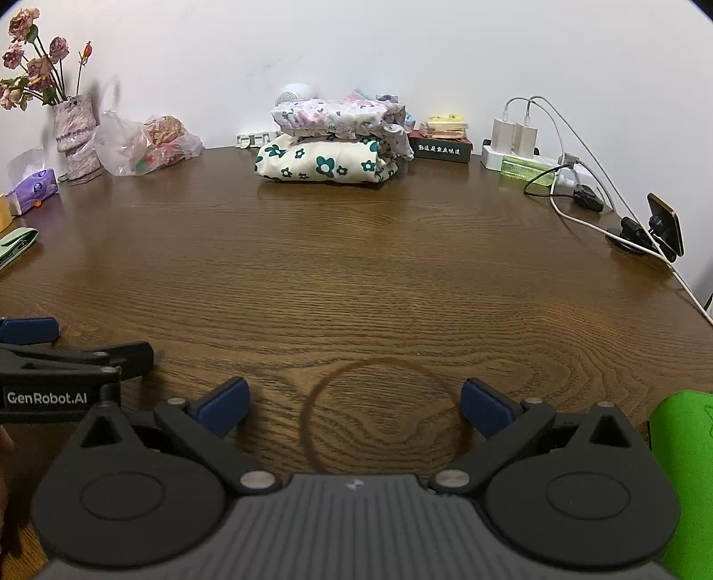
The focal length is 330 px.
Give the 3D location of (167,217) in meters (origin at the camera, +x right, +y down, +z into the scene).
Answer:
(-0.225, -0.103, 0.338)

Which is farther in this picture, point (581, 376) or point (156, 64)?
point (156, 64)

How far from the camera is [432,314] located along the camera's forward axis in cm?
20.6

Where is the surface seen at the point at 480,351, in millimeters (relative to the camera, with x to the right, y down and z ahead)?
(70, 27, 181)

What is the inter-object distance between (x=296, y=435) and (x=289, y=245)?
6.89 inches

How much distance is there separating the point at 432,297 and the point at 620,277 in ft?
0.68

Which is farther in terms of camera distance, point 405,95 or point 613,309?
point 405,95

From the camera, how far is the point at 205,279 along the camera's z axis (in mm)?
236

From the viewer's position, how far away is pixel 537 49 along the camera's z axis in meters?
0.42

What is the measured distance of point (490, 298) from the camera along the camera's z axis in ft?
0.72

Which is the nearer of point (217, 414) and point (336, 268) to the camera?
point (217, 414)

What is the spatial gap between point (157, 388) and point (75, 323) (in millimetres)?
123

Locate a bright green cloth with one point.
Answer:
(684,473)

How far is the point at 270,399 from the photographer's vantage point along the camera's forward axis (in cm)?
15.5

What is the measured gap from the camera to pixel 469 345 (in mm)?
185

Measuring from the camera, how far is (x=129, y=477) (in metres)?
0.05

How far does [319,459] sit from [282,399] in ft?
0.12

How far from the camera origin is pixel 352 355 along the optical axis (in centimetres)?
17.9

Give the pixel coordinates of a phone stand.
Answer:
(660,225)
